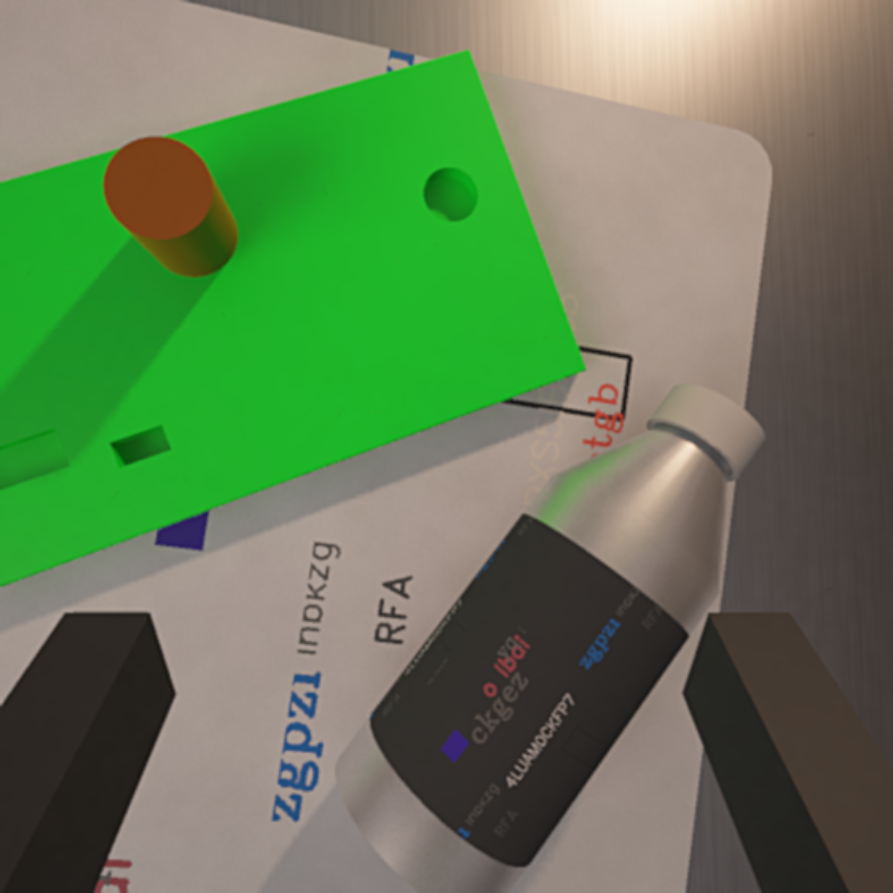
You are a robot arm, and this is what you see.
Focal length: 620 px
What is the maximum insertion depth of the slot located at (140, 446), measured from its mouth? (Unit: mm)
8 millimeters
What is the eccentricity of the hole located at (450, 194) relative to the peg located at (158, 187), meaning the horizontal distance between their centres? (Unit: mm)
79 millimeters
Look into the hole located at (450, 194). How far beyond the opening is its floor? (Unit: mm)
7 millimeters
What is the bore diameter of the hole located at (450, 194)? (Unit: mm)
17 millimeters
